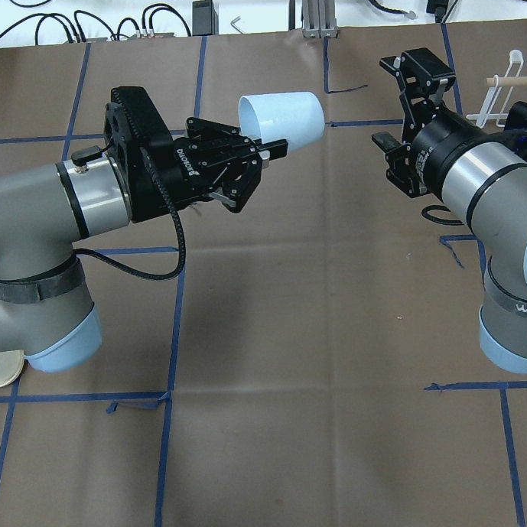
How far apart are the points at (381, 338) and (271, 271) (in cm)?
20.7
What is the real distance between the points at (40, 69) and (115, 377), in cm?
67.8
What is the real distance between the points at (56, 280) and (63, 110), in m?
0.669
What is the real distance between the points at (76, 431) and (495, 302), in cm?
62.9
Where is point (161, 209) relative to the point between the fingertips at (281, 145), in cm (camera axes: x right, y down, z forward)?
-11.4, 7.9, -7.7
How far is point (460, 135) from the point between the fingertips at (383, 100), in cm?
16.2
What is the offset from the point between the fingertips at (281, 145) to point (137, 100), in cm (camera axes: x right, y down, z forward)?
-12.1, -1.6, -12.6
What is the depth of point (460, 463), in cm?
73.9
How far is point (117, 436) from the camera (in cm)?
77.4
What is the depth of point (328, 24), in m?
1.039
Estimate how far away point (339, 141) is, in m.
0.965
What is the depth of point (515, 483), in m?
0.722
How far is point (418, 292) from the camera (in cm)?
83.9
